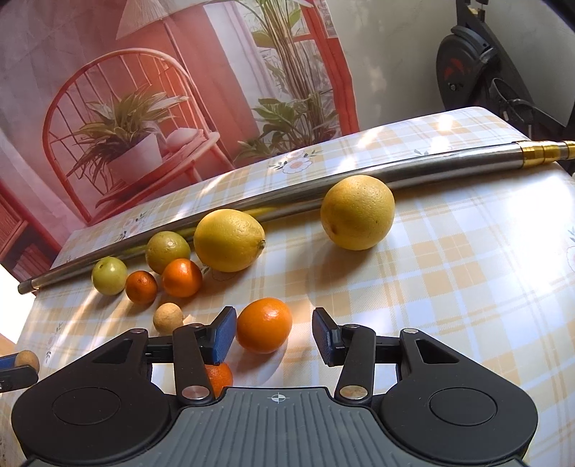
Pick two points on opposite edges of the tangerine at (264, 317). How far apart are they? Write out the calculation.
Actual size ≈ 3.5 cm
Edge pixels: (264, 297), (264, 354)
Size in the image = 354 - 297 = 57 px
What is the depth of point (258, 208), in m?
0.255
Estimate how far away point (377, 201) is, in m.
0.172
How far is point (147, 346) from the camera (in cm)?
8.1
